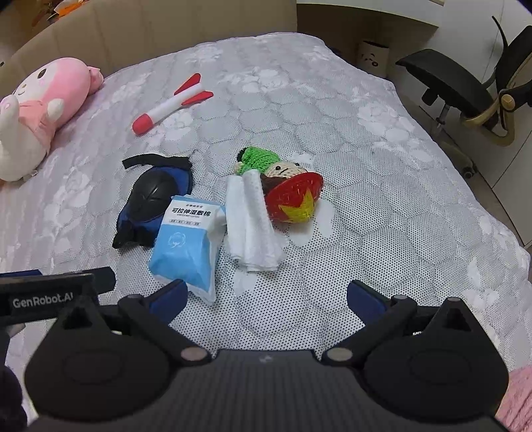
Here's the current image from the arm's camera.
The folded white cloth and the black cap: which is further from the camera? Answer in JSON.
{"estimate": "black cap"}
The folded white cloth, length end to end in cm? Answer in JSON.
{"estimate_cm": 11.1}
